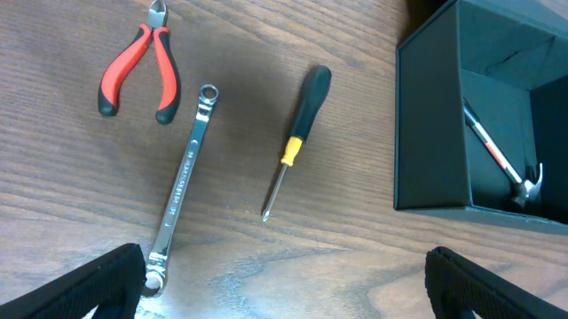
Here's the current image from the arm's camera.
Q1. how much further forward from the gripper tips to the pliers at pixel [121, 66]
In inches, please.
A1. Around 6.2 in forward.

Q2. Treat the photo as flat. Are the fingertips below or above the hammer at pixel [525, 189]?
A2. In the photo, the fingertips are below the hammer at pixel [525, 189].

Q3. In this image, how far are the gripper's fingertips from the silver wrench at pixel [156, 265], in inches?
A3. The gap is 5.8 in.

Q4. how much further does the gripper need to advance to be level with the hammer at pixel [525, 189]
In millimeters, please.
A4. Approximately 195 mm.

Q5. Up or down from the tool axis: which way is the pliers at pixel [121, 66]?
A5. You'd move up.

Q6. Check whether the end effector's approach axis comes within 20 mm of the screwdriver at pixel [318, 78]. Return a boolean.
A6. False

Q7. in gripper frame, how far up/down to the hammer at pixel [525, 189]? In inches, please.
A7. You'd move 3.7 in down.

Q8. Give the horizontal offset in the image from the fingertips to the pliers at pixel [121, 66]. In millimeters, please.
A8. Should be 126 mm to the left.

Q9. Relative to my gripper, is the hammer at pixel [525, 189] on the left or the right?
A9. I'm going with right.

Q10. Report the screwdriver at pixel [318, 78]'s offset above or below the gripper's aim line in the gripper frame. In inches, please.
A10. Move 1.0 in up.

